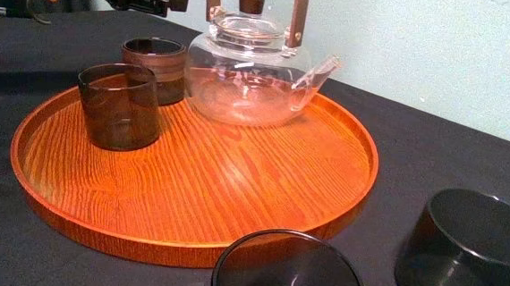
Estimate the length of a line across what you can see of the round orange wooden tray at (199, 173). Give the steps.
True size ≈ 27.4 cm
Edge pixels: (14, 173), (373, 184)
Size in the image = √((373 − 14)² + (184 − 173)²) = 359 px
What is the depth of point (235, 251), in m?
0.177
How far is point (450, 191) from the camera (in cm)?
22.2
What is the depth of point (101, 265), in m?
0.217
